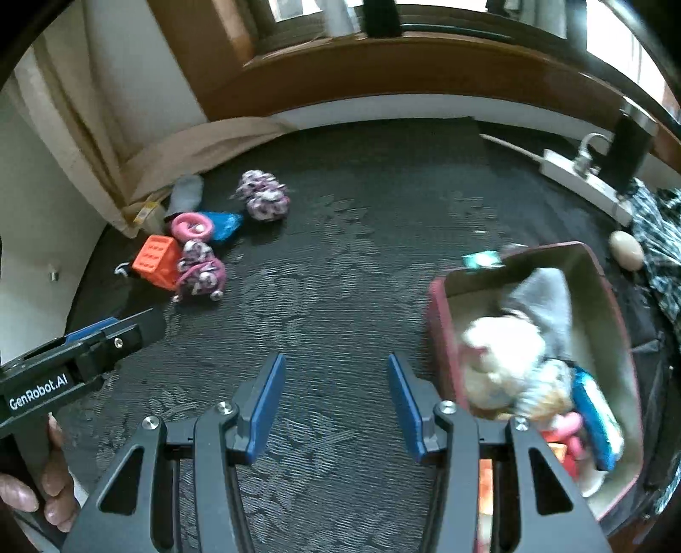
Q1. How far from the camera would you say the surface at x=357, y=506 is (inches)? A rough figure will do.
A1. 6 in

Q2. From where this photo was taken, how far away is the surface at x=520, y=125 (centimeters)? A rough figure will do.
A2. 33 cm

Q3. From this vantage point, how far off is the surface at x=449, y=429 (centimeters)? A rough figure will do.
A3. 7 cm

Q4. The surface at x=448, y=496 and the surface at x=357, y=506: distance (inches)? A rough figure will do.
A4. 7 in

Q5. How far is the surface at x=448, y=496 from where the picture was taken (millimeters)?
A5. 42 mm

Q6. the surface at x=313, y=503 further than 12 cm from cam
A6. yes

